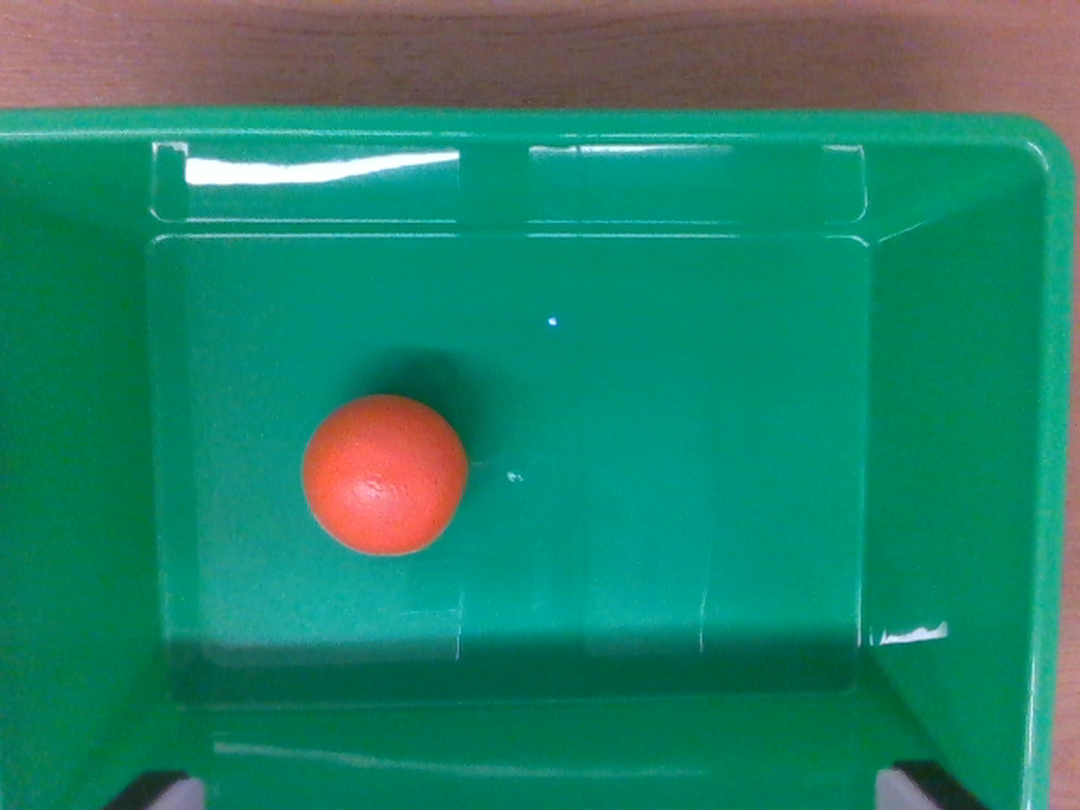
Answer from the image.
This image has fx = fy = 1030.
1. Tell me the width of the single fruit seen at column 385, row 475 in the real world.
7.0 centimetres
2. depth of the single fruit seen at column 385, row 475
43.7 centimetres
